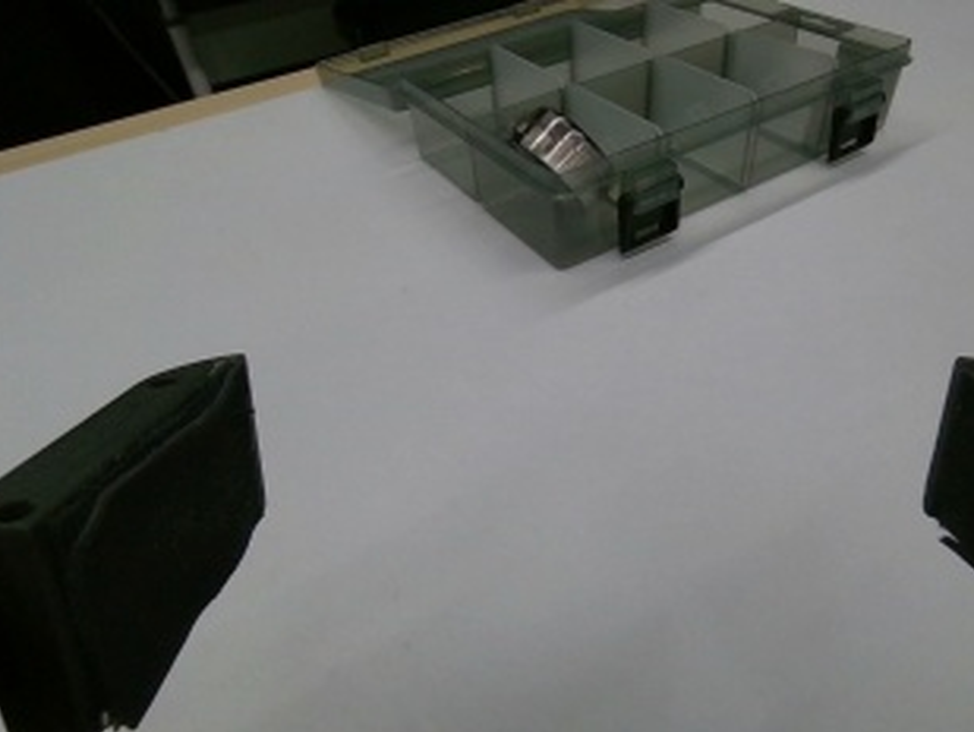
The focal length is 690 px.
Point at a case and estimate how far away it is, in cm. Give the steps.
Pixel: (713, 93)
Opposite edges: (437, 167), (899, 38)
Size in the image = sqrt((899 - 437)**2 + (167 - 38)**2) = 480 px
True size ~ 21.7 cm
Distance from the camera = focal length * true size / size in the image = 690 * 21.7 / 480 = 31.2 cm
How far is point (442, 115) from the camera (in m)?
0.288
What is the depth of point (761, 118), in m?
0.271
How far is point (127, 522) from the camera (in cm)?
6.5
